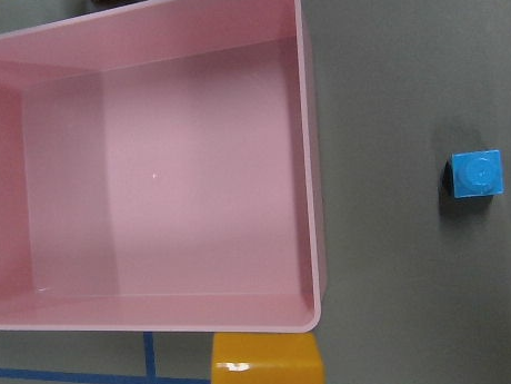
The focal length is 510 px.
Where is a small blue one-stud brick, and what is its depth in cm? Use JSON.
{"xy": [476, 169], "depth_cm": 34.7}
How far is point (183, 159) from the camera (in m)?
0.48
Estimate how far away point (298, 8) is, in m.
0.34
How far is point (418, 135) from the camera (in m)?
0.41
